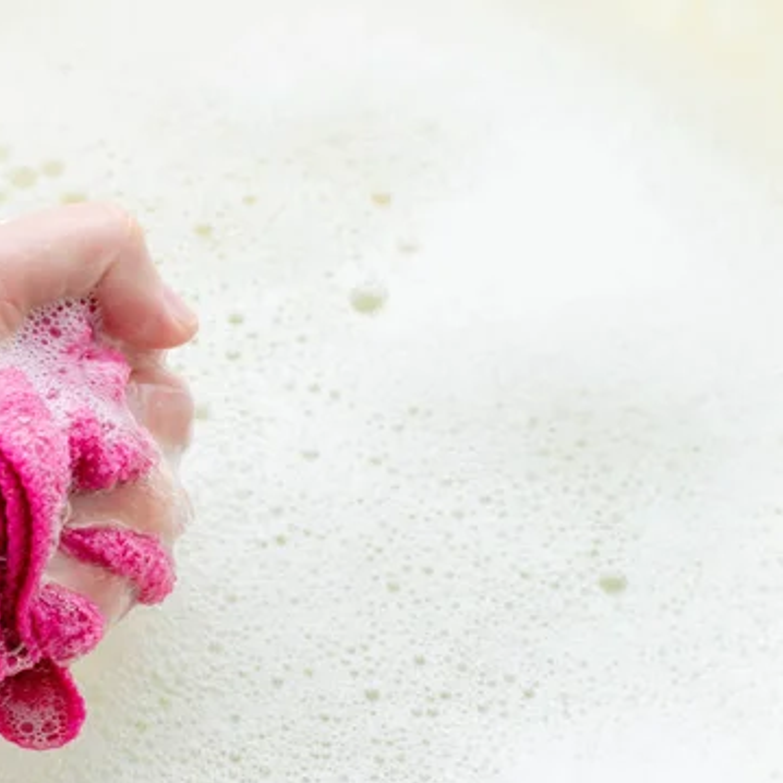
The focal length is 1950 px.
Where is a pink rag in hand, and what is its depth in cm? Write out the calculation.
Location: (22, 526)
Opposite edges: (1, 731), (62, 312)
Span in the image = sqrt((62 - 1)**2 + (731 - 312)**2) = 423 px
Physical span ~ 10.5 cm
Distance from the camera = focal length * physical span / span in the image = 1950 * 10.5 / 423 = 48.4 cm
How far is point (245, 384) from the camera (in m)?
0.614
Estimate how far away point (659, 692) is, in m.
0.570
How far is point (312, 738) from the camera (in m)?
0.562
